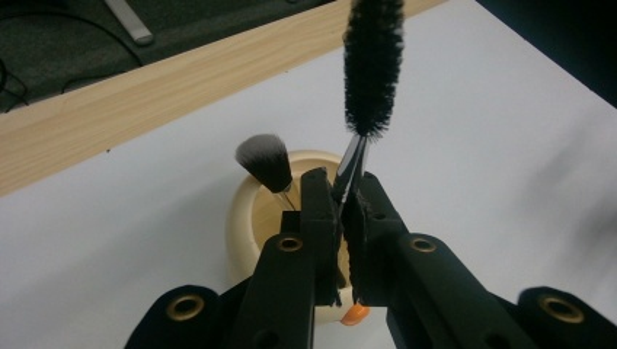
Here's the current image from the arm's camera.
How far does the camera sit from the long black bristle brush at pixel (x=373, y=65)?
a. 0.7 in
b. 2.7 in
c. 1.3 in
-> b. 2.7 in
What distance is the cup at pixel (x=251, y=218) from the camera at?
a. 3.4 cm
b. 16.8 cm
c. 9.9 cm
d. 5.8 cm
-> b. 16.8 cm
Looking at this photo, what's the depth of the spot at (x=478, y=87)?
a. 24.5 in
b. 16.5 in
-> b. 16.5 in
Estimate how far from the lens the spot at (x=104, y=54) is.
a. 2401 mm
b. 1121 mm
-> b. 1121 mm
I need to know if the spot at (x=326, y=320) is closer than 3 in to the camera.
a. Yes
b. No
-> b. No
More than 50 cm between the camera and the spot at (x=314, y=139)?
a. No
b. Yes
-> a. No
